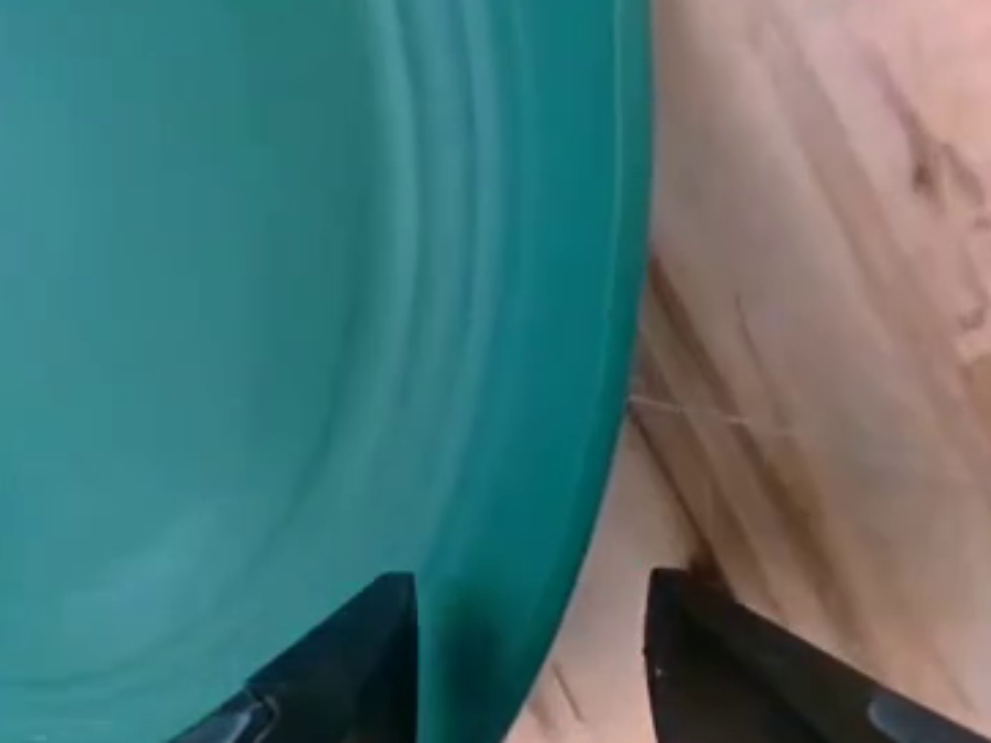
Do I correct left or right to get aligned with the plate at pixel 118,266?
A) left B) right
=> A)
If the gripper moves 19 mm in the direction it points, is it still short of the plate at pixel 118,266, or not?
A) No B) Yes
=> B)
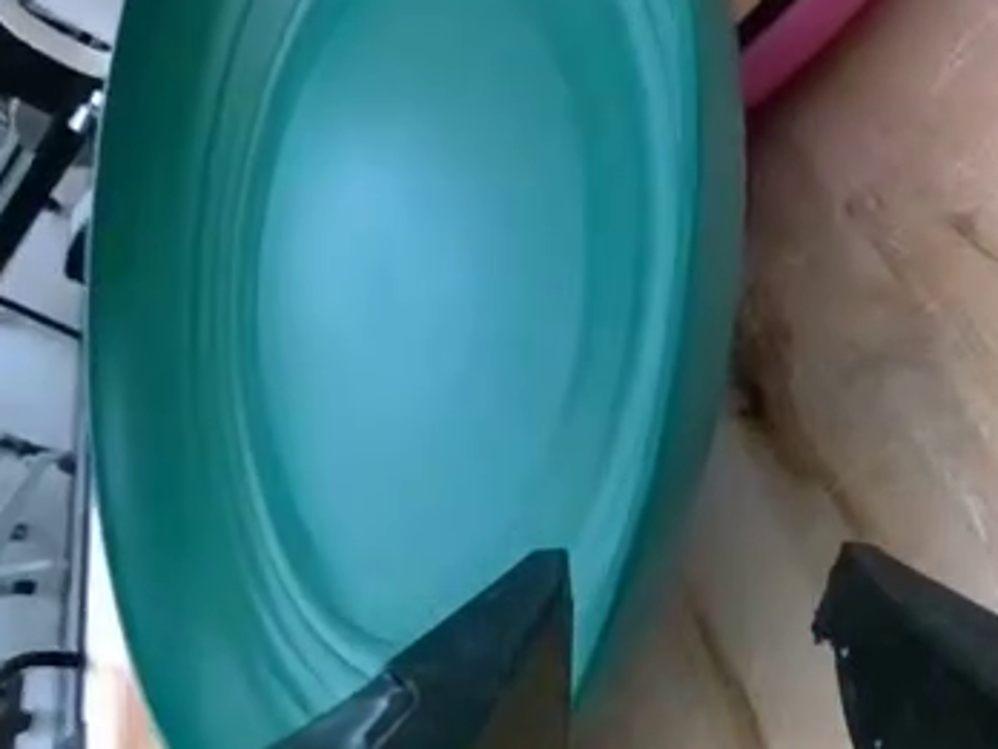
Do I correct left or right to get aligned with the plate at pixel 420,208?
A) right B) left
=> B)
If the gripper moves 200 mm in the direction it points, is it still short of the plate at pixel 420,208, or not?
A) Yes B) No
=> B)
